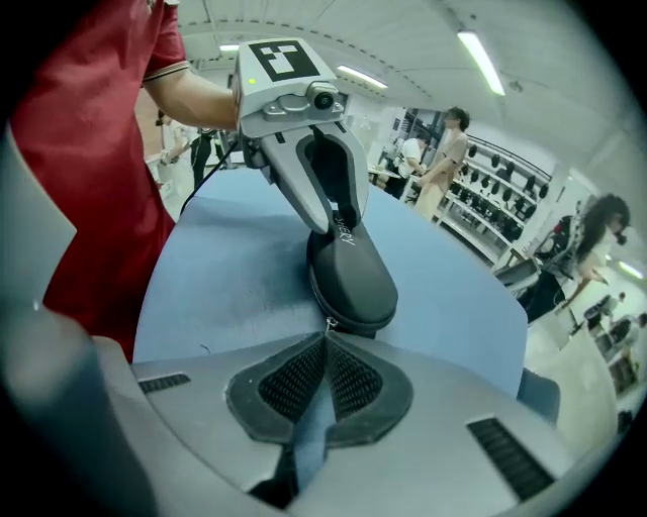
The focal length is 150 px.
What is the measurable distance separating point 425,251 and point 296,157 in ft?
0.982

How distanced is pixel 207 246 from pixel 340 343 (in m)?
0.217

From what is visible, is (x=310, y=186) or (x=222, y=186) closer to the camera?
(x=310, y=186)

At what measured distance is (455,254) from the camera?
312 mm

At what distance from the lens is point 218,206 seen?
0.276 m

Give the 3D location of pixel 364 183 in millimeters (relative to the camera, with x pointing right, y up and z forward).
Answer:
(37, 72, 137)

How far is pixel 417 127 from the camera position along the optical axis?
3508 mm

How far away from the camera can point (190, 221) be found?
0.223 m

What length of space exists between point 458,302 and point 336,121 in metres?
0.300

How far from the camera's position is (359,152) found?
13.5cm

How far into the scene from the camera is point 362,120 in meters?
3.553

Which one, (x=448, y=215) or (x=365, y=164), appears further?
(x=448, y=215)

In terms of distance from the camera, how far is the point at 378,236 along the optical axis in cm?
29.5

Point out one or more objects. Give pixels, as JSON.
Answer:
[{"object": "glasses case", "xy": [356, 278]}]

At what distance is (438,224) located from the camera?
2762 mm

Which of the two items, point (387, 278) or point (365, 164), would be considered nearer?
point (387, 278)

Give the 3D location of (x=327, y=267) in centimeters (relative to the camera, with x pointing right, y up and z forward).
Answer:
(0.1, -0.7, 11.2)

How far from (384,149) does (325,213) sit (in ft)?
18.719
